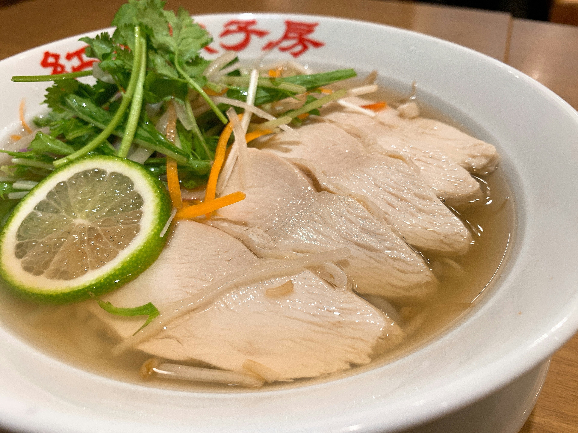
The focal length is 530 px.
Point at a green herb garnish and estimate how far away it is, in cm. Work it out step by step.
Pixel: (129, 311)
Opposite edges: (88, 294), (159, 314)
Size in the image = sqrt((159 - 88)^2 + (314 - 294)^2) = 74 px
True size: about 2.1 cm
Depth = focal length * true size / size in the image = 530 * 2.1 / 74 = 15.0 cm
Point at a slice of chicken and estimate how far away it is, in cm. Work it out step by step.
Pixel: (249, 313)
Opposite edges: (104, 297), (397, 343)
Size in the image = sqrt((397 - 104)^2 + (343 - 297)^2) = 297 px
True size: about 8.5 cm
Depth = focal length * true size / size in the image = 530 * 8.5 / 297 = 15.2 cm
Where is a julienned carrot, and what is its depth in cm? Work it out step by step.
Pixel: (217, 163)
Opposite edges: (207, 218), (239, 114)
Size in the image = sqrt((239 - 207)^2 + (218 - 114)^2) = 109 px
True size: about 3.8 cm
Depth = focal length * true size / size in the image = 530 * 3.8 / 109 = 18.5 cm
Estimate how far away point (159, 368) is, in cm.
14.6
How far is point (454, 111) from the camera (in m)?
0.222
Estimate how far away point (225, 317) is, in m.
0.150
